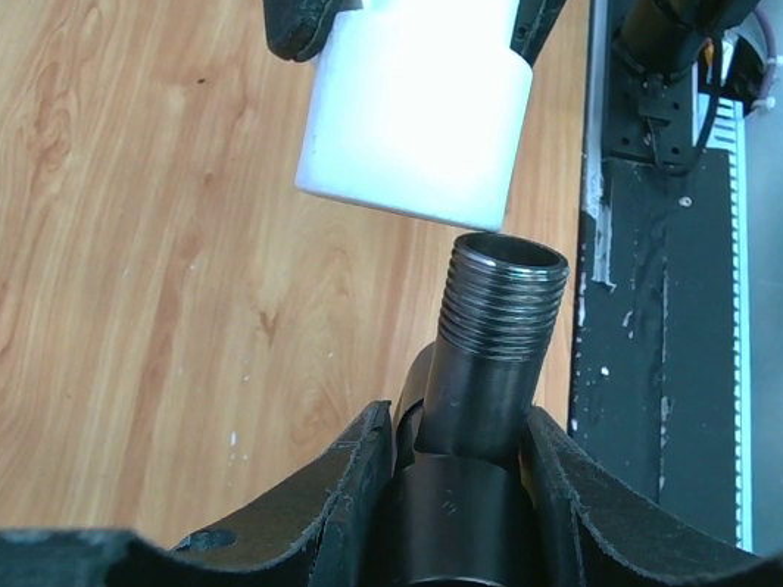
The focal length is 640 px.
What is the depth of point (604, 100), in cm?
49.5
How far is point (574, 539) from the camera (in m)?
0.083
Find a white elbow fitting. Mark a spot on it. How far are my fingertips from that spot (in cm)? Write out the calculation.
Where the fingertips would meet: pixel (455, 417), depth ~ 14.9 cm
White elbow fitting: pixel (415, 103), depth ~ 9.7 cm
Ahead = object depth - fingertip depth = 9.7 - 14.9 = -5.2 cm
Right of the fingertips ~ -0.6 cm
Down from the fingertips ~ -5.4 cm
Distance = sqrt(ahead**2 + right**2 + down**2) = sqrt((-5.2)**2 + (-0.6)**2 + (-5.4)**2) = 7.5 cm
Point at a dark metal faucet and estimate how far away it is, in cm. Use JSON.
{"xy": [496, 350], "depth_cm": 10.6}
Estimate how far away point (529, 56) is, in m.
0.124
